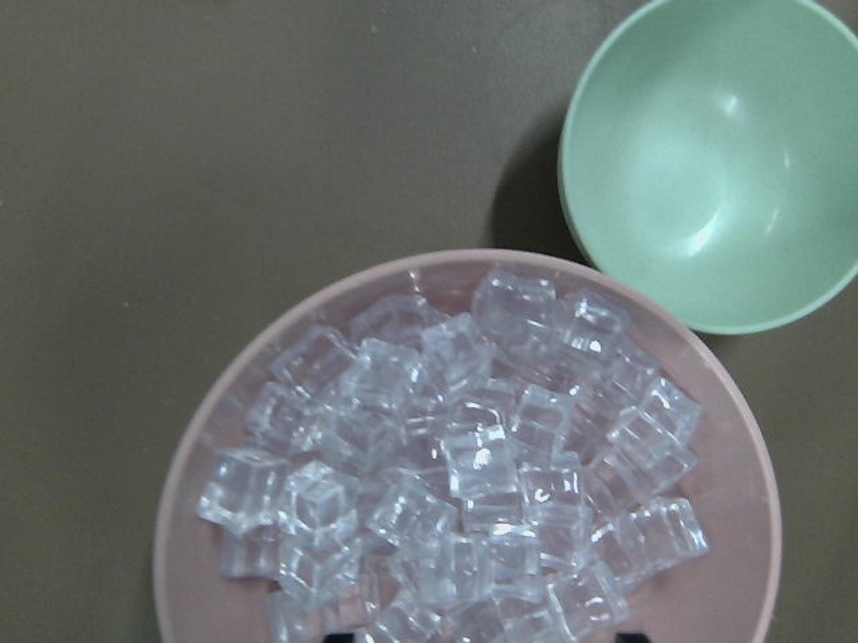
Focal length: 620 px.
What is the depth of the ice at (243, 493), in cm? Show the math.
Physical size ≈ 3.1 cm
Edge pixels: (229, 530), (260, 450)
Apparent size = √((260 − 229)² + (530 − 450)²) = 86 px
Depth = focal length × physical size / apparent size = 620 × 3.1 / 86 = 22.3 cm
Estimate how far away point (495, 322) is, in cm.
21.5
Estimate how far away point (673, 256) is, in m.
0.29
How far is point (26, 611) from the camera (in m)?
0.28
